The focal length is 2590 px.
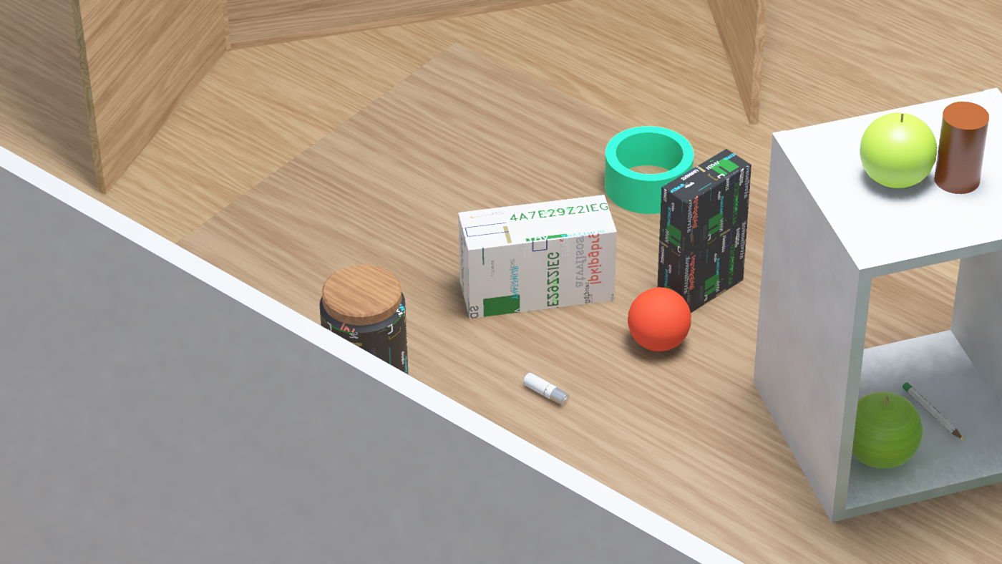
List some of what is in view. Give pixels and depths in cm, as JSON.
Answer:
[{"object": "box", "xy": [704, 229], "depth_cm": 271.0}, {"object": "pencil", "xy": [931, 410], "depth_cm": 263.1}]

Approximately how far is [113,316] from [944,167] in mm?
776

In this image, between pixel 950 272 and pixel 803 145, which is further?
pixel 950 272

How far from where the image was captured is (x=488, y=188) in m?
2.938

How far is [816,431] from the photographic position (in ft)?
8.297

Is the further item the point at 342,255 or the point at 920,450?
the point at 342,255

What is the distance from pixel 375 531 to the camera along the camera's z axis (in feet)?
7.430

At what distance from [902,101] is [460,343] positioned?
1.622 m

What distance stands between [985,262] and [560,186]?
542mm

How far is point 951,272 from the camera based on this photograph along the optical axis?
151.56 inches

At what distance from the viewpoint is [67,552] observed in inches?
105.78

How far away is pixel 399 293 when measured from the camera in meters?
2.616

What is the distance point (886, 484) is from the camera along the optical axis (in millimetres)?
2562

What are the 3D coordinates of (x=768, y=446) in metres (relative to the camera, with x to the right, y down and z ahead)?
(0.270, 0.166, 2.622)

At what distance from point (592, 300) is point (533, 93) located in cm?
38.1

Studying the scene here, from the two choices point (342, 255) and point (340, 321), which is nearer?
point (340, 321)

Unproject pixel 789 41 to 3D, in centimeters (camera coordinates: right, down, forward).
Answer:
(47.7, -39.9, 429.4)

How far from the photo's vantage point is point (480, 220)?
8.997 feet
